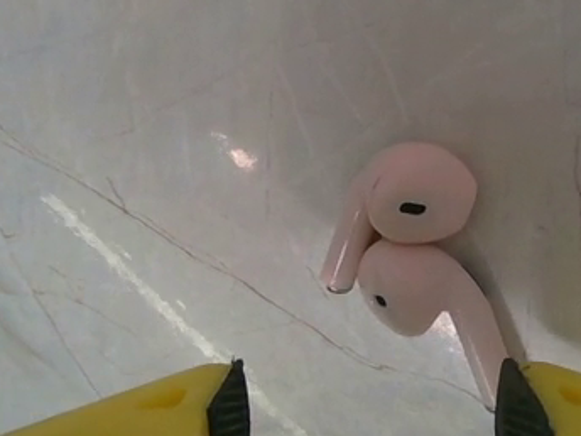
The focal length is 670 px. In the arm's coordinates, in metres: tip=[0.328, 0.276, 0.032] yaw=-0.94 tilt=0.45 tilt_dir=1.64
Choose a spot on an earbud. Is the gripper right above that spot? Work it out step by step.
Earbud: at (414, 195)
Going straight down, the gripper lands at: (407, 343)
Gap right in the image ≈ 0.002 m
Gap up in the image ≈ 0.025 m
Image right, in the arm's axes = (cos(yaw), sin(yaw)) = (cos(-0.94), sin(-0.94)) = (0.590, -0.808)
Image up, in the arm's axes = (-sin(yaw), cos(yaw)) = (0.808, 0.590)
Move = gap right × image right + gap up × image up = 0.002 × (0.590, -0.808) + 0.025 × (0.808, 0.590) = (0.021, 0.013) m
New position = tip + move = (0.328, 0.276) + (0.021, 0.013) = (0.349, 0.289) m
Distance to move = √(0.021² + 0.013²) = 0.025 m
Lined up (within 0.02 m)? 0.025 ≥ 0.02, so no
